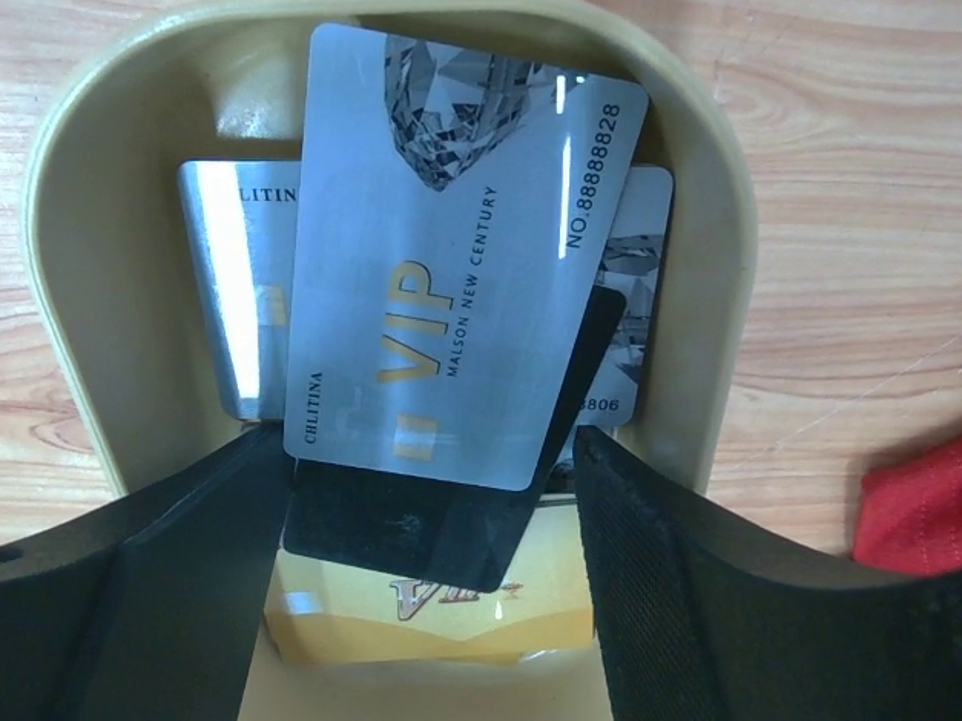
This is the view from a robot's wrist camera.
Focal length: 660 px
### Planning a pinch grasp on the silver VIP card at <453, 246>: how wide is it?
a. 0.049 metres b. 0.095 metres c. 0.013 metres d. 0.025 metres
a

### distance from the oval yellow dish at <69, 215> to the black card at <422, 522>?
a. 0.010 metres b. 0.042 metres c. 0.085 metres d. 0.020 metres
c

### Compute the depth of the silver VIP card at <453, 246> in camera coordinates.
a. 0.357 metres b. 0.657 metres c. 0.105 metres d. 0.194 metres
c

